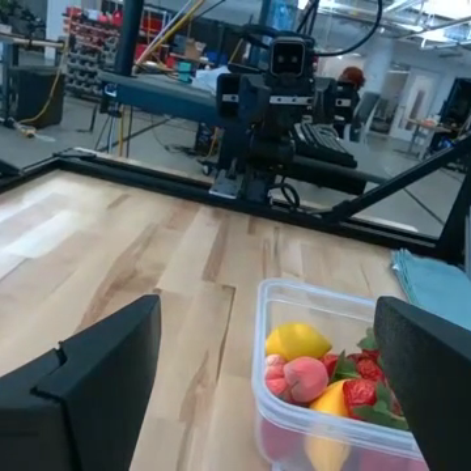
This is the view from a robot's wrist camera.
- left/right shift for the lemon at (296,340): right by 4.1 cm
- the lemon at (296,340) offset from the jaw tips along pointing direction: 19.5 cm
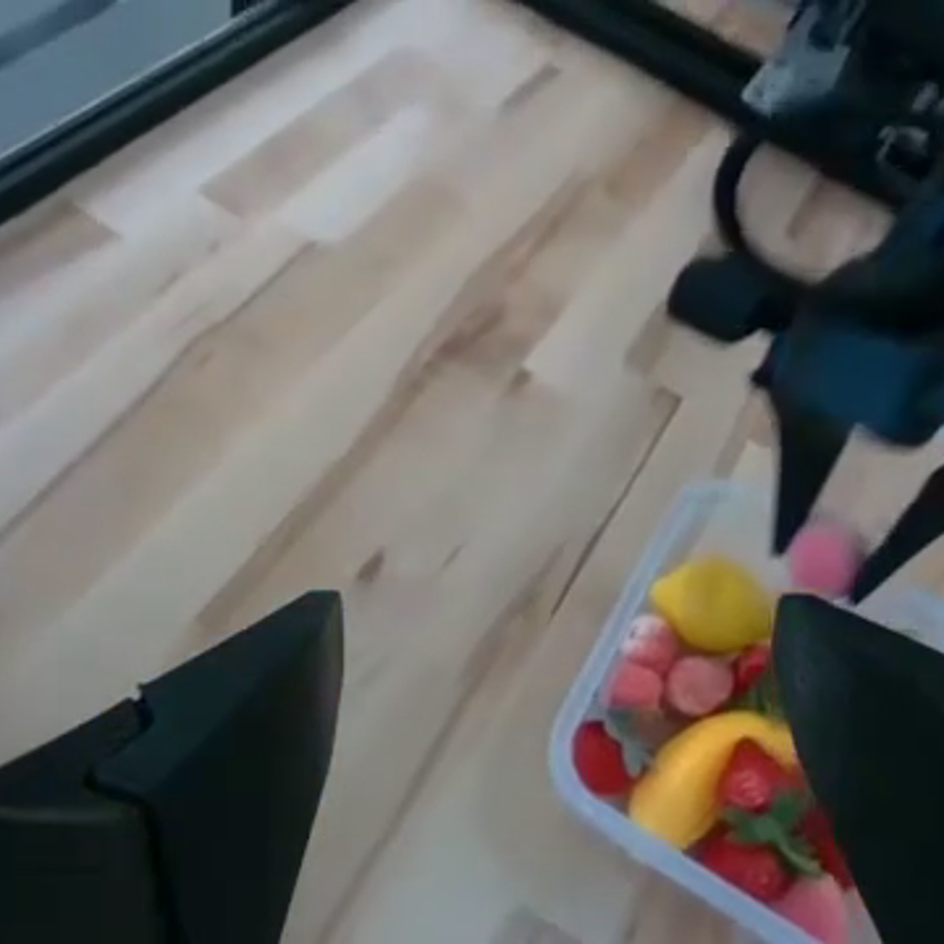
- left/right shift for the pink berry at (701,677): right by 8.5 cm
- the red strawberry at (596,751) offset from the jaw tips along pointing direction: 20.3 cm
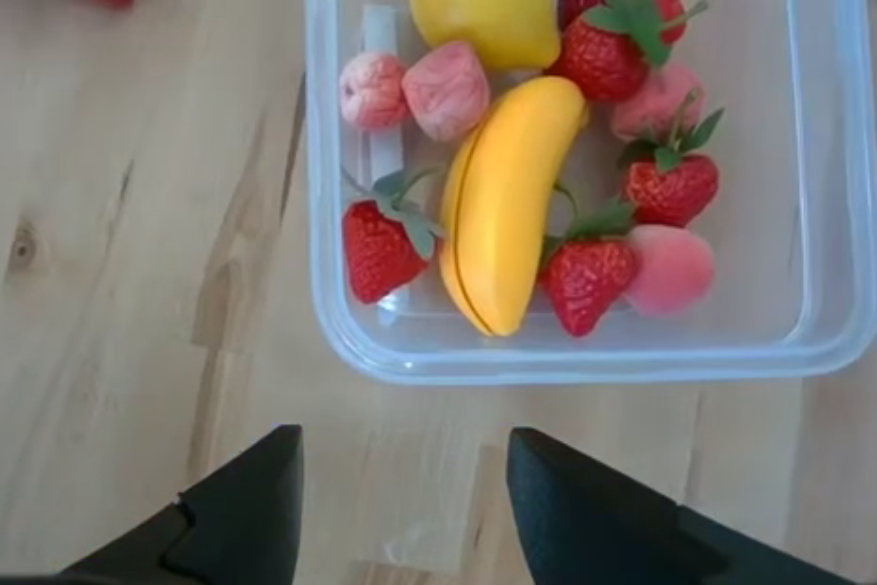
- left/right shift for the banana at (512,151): right by 4.2 cm
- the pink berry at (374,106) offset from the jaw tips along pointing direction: 12.6 cm
